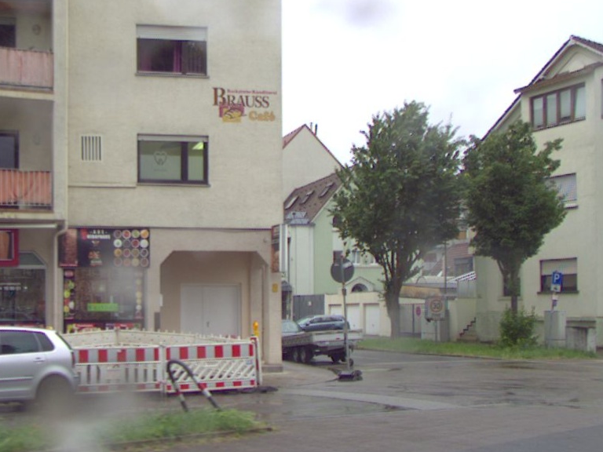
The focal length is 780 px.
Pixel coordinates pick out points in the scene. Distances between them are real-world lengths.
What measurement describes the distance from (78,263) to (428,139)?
22031mm

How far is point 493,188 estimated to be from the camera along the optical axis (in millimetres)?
31242

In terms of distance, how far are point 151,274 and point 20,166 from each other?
171 inches

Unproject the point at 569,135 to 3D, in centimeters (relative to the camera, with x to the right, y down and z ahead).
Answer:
(1071, -349, 3661)

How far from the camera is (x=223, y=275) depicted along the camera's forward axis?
22330 millimetres

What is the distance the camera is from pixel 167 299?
2167 centimetres

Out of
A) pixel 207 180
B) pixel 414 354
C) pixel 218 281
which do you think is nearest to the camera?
pixel 207 180

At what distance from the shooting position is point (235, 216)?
68.5 ft

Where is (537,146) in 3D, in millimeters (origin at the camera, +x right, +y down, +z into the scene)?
(9822, -3190, 37852)

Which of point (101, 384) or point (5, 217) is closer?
point (101, 384)

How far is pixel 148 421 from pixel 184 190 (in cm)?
1221

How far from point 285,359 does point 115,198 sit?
8.80 meters

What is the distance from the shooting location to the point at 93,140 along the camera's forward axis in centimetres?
1975

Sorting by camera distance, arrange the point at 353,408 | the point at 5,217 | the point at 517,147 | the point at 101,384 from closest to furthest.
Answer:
the point at 353,408, the point at 101,384, the point at 5,217, the point at 517,147

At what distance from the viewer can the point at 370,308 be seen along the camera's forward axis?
52107 millimetres

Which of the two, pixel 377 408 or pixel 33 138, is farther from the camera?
pixel 33 138

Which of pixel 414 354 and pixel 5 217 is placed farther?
pixel 414 354

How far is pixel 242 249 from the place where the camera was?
22.6m

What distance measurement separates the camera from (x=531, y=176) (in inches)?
1229

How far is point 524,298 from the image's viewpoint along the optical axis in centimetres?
3942

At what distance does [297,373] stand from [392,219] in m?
19.1

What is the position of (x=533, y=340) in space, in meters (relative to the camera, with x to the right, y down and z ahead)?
(8.22, 4.12, 31.28)

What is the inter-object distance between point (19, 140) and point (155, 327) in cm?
579
